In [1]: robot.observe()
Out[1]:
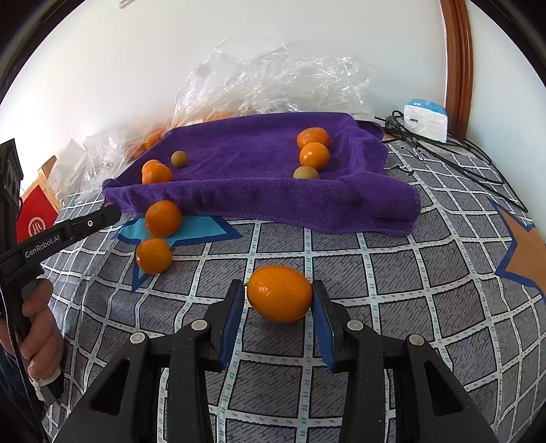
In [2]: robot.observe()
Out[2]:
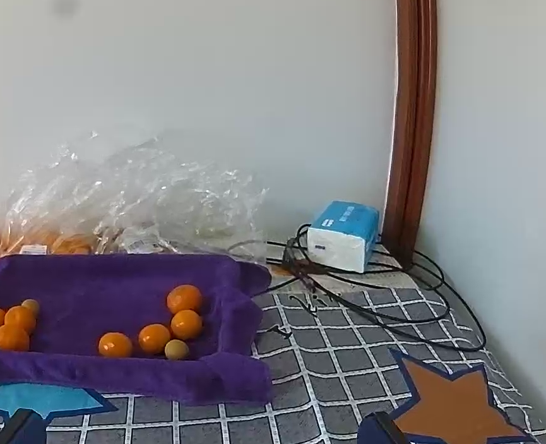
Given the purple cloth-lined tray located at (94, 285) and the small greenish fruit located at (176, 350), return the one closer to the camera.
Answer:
small greenish fruit
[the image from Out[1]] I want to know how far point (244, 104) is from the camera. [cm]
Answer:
37.9
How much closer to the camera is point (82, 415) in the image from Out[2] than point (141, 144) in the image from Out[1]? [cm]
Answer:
8.2
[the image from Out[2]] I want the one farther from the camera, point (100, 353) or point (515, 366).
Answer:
point (515, 366)
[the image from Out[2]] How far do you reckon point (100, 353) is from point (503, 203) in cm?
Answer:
55.0
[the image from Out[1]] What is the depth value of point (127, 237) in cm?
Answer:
19.9
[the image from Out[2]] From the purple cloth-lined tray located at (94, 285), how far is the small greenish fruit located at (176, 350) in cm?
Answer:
19.7
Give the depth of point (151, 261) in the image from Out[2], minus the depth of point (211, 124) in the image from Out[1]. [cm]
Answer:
16.7
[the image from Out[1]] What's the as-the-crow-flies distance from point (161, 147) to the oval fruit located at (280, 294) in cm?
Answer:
35.2
